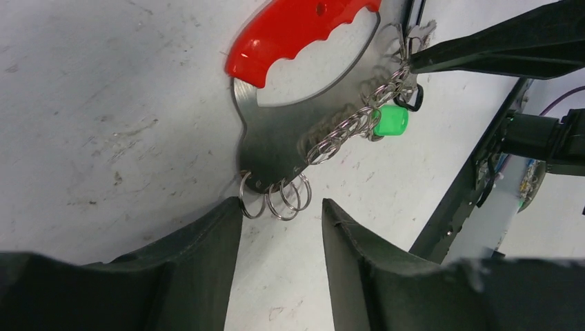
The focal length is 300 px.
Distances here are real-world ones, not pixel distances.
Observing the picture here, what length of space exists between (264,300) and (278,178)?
0.083 meters

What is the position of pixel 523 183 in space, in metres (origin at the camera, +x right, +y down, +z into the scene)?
(0.604, 0.038, 0.766)

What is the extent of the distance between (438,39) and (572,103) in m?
0.679

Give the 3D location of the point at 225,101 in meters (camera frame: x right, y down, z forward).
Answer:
(-0.029, -0.030, 0.132)

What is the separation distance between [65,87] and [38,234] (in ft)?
0.165

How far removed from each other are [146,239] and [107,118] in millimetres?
52

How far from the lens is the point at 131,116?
0.354 ft

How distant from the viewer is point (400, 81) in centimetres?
21.8

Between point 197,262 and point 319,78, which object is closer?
point 197,262

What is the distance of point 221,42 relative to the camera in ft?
0.403

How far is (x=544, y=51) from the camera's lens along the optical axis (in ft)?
0.475

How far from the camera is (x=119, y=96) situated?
0.103 meters

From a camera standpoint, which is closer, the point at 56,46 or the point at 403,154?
the point at 56,46

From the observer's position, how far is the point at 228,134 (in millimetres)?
138

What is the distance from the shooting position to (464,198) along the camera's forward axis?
0.430 meters

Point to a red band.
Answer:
[297, 31]

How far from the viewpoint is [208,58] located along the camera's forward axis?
0.398 feet
